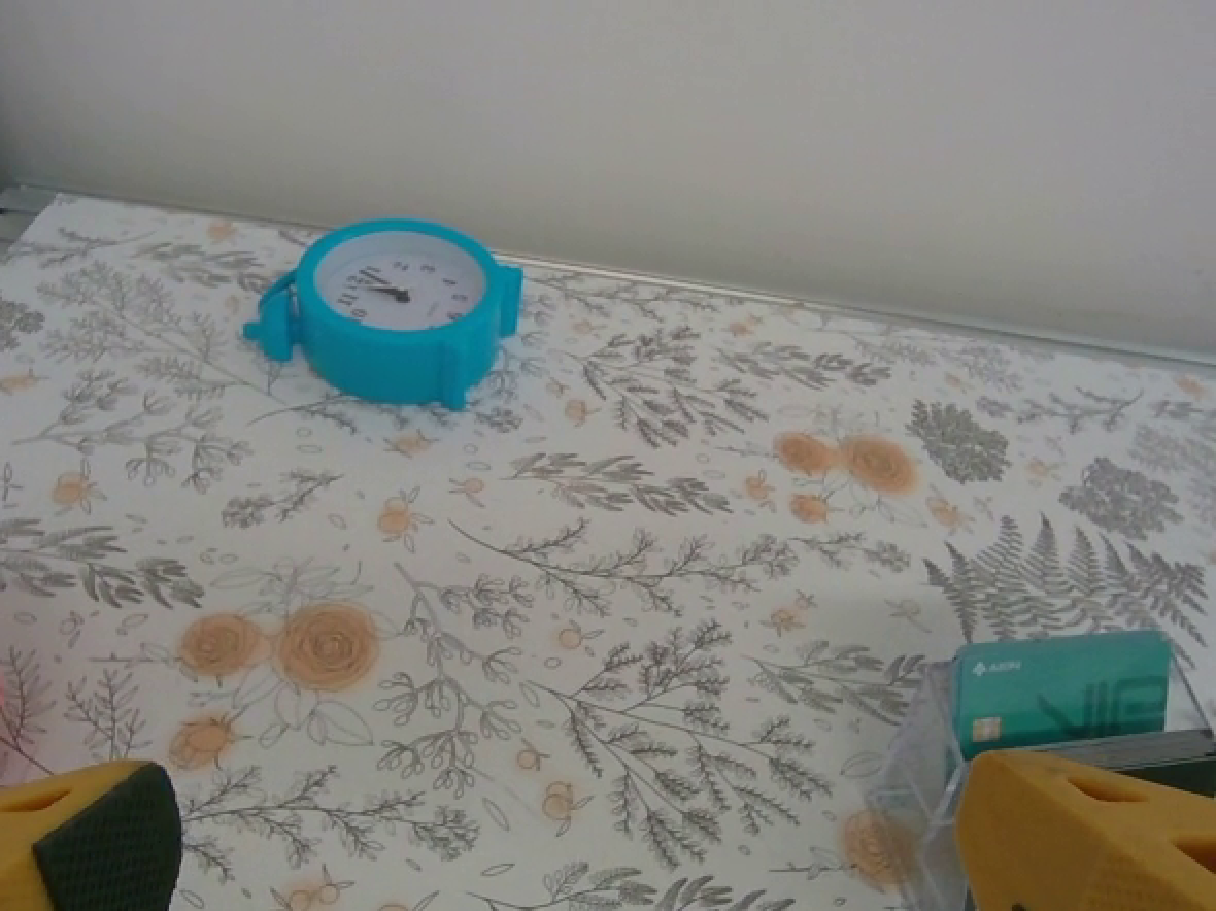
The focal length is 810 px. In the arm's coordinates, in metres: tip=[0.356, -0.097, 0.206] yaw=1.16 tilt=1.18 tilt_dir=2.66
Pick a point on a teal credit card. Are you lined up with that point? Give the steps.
Teal credit card: pixel (1035, 691)
Spot straight below the gripper: below the image
Gap right in the image: about 0.186 m
Gap up in the image: about 0.099 m
Image right, in the arm's axes = (cos(yaw), sin(yaw)) = (cos(1.16), sin(1.16)) = (0.399, 0.917)
Image up, in the arm's axes = (-sin(yaw), cos(yaw)) = (-0.917, 0.399)
Move = gap right * image right + gap up * image up = 0.186 * (0.399, 0.917) + 0.099 * (-0.917, 0.399) = (-0.017, 0.210) m
Target = tip + move = (0.356, -0.097) + (-0.017, 0.210) = (0.339, 0.113) m
Distance to move = sqrt((-0.017)^2 + 0.210^2) = 0.211 m
Lined up (within 0.02 m)? 0.211 >= 0.02, so no
